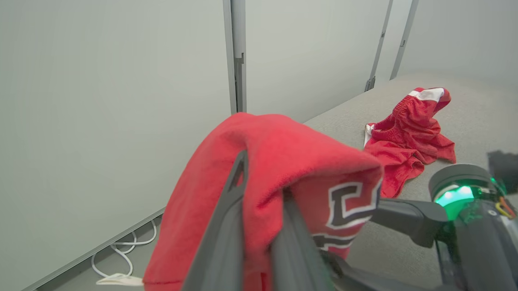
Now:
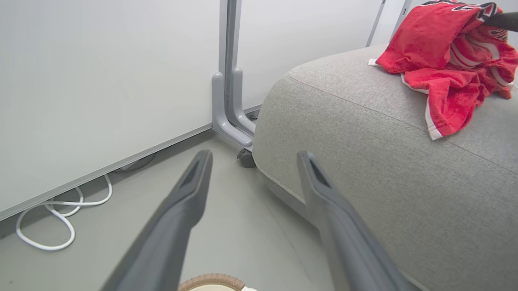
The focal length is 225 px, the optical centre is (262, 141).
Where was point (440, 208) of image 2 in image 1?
[384, 255]
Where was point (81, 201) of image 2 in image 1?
[135, 241]
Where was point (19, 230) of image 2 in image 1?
[93, 265]
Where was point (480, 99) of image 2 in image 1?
[420, 166]
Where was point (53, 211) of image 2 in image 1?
[116, 250]
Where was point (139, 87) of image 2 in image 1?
[174, 155]
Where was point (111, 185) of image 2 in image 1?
[155, 226]
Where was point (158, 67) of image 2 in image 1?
[186, 139]
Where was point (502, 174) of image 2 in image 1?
hidden
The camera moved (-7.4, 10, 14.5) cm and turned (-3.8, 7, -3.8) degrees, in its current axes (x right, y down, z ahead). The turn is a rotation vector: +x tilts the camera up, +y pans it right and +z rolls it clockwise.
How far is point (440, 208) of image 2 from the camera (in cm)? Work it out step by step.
Match in image 1: (384, 255)
Lens distortion: small
With the camera's turn undone = (384, 255) rotated by (3.8, -7, 3.8) degrees = (341, 238)
Parallax in x = 341 - 440 = -99 px
Pixels from centre = 341 - 262 = 79 px
Depth = (focal length * move right - pixels from centre * move ahead) / parallax = (225 * (-7.4) - 79 * 14.5) / (-99) = (-1665 - 1145.5) / (-99) = -2810.5 / (-99) = 28.4 cm
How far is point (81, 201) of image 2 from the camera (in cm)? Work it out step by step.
Match in image 1: (135, 241)
Lens distortion: too large to triangulate
Depth ≈ 52.1 cm
